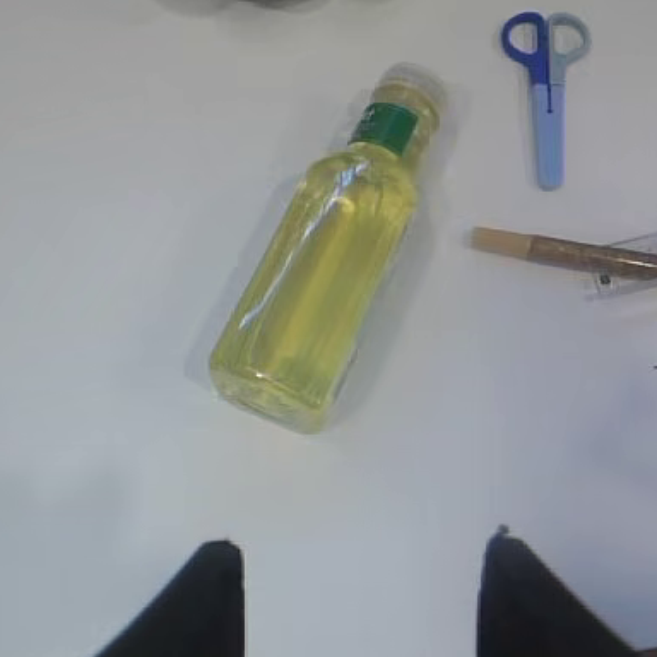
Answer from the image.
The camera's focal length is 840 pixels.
The camera depth at the bottle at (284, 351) is 386 millimetres.
To grasp the bottle, the jaws have to slide left.
